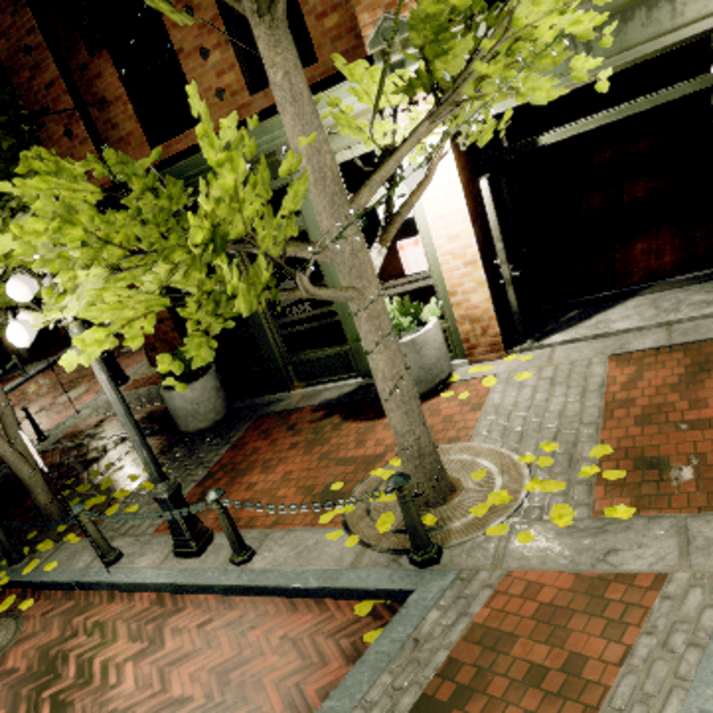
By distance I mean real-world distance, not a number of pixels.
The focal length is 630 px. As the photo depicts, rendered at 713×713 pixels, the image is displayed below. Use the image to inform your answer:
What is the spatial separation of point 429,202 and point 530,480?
3870 millimetres

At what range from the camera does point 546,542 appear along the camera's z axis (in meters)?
5.20

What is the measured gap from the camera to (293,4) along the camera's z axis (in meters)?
17.3

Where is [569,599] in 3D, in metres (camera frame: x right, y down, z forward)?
(1.49, 1.76, 4.59)

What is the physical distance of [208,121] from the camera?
339 centimetres

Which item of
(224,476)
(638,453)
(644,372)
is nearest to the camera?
(638,453)

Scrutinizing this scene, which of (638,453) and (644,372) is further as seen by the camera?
(644,372)

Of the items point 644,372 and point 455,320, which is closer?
point 644,372

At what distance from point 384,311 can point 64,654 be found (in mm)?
4744

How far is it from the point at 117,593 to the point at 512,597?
4.42m

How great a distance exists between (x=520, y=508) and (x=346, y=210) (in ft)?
9.68

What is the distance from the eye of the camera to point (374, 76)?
6724 millimetres

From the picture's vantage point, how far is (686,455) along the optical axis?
5787 millimetres

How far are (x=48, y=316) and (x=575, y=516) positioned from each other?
437 cm

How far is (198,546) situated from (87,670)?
1.69m

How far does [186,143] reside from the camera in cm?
918

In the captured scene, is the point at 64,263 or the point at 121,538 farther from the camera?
the point at 121,538

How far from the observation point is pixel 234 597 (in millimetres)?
5933

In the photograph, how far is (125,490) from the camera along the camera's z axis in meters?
8.95

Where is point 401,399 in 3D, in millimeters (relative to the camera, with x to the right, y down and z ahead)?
(367, 425, 5771)

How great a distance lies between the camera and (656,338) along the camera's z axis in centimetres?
798

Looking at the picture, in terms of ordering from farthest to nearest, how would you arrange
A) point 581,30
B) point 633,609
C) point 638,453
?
point 638,453 > point 633,609 > point 581,30

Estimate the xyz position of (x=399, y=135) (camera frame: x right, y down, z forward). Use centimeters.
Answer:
(34, -200, 640)
